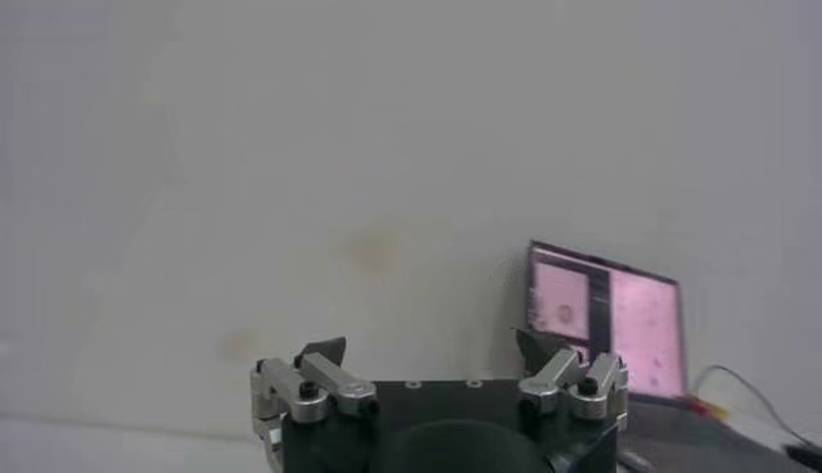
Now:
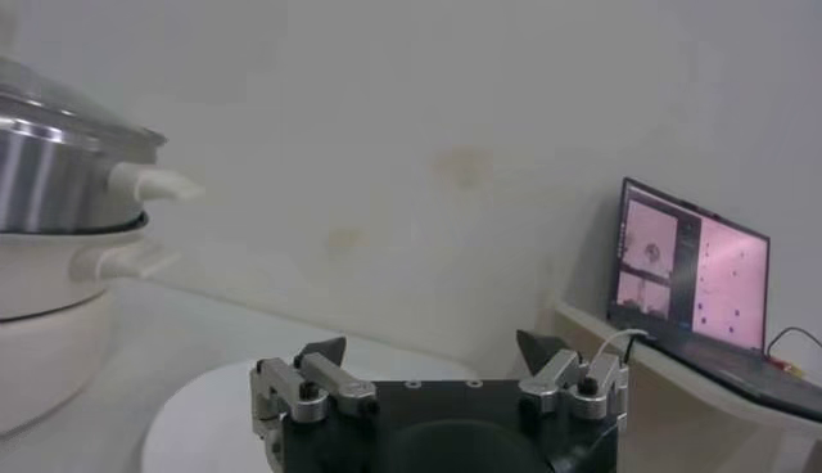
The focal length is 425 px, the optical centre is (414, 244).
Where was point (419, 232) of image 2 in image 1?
[322, 319]
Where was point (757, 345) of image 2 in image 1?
[680, 392]
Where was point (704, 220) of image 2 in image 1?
[613, 273]
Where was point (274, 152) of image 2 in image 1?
[153, 254]
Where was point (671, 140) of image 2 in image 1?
[571, 198]
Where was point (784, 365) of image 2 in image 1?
[705, 410]
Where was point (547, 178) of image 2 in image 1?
[453, 248]
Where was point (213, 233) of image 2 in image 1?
[87, 349]
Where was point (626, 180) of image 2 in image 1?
[531, 243]
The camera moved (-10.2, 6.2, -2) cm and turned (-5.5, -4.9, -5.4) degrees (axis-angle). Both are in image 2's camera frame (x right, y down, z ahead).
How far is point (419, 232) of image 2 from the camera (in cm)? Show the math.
Match in image 1: (322, 319)
Lens distortion: small
Without the rotation = (322, 319) rotated by (5.5, 4.9, 5.4) degrees = (356, 270)
Shift in x = 356 − 419 = -63 px
Pixels from centre = 356 − 414 = -58 px
Depth = (focal length × move right − pixels from centre × move ahead) / shift = (425 × (-10.2) − (-58) × (-2)) / (-63) = (-4335 − 116) / (-63) = -4451 / (-63) = 70.7 cm
